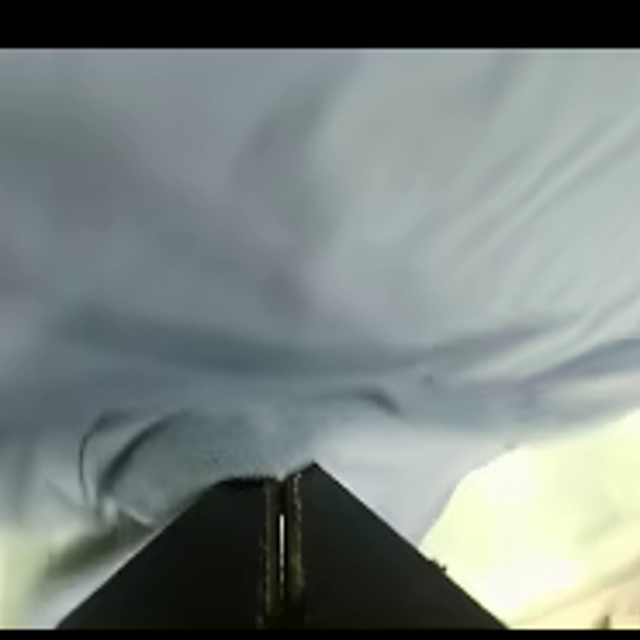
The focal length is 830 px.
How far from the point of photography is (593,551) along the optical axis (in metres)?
0.49

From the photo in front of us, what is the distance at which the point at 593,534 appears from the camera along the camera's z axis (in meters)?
0.47

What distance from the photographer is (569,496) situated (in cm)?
41.6

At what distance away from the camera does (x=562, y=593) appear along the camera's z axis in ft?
1.65

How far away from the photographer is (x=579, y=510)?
1.431 feet

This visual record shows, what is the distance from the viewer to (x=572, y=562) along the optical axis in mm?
480
